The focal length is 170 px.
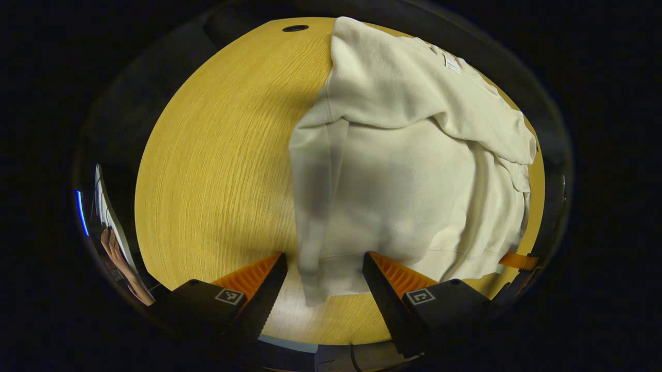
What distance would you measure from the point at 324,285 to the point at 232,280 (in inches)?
3.45

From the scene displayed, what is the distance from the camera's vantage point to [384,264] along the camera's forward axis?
111 millimetres

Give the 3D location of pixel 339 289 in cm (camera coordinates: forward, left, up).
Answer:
(13.5, -0.9, -11.0)

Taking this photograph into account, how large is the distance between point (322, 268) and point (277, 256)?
42 mm

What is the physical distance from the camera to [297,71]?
4.66 inches

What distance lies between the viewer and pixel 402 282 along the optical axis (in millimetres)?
85

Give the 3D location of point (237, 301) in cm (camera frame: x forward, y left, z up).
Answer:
(5.3, 4.6, -6.3)

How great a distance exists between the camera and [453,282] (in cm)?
6.4

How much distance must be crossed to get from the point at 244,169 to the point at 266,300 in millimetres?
121

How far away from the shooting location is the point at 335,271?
13.4 cm

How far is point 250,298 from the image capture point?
0.065 m

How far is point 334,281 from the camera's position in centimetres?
13.4

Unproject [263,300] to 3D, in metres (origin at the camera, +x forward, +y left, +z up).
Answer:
(0.078, 0.043, -0.082)

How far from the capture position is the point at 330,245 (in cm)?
13.3

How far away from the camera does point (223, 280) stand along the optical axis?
7.6 centimetres
